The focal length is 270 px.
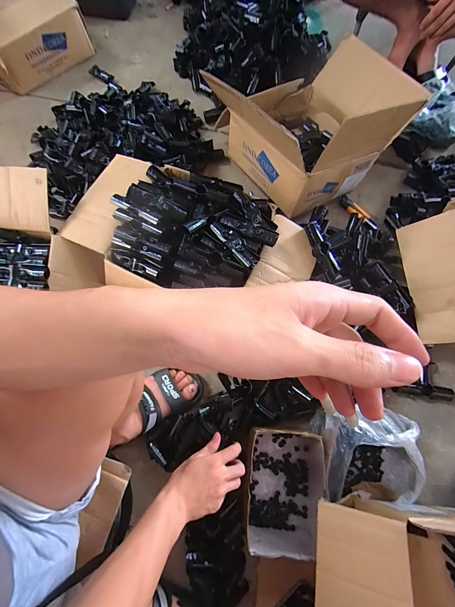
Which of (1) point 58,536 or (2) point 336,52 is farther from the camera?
(2) point 336,52

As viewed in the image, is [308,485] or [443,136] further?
[443,136]

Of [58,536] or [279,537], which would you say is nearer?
[58,536]

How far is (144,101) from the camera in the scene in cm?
85.5

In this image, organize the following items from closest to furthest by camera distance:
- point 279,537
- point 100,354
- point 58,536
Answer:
point 100,354, point 58,536, point 279,537

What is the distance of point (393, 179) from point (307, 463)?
0.889m

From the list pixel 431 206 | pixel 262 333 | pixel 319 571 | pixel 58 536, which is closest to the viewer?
pixel 262 333

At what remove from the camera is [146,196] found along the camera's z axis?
0.573 metres

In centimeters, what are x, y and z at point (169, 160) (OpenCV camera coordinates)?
(-16.4, -40.7, 76.5)

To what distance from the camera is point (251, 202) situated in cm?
62.5

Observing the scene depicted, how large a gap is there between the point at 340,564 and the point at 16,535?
0.478 m

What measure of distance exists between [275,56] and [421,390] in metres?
1.071

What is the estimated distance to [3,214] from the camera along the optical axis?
61.2 centimetres

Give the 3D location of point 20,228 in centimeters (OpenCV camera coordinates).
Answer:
(-47.4, -17.2, 61.6)

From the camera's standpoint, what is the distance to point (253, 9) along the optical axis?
0.829 metres

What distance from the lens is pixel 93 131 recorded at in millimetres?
775

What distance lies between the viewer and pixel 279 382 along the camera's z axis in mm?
617

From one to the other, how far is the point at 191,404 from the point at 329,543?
0.350 meters

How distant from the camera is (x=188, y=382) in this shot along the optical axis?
0.623 meters

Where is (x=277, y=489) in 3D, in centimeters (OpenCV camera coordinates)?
(11.1, 41.3, 58.2)

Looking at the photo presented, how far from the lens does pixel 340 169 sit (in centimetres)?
66.6

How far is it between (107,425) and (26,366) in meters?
0.154

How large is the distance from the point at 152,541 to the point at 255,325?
0.387 meters
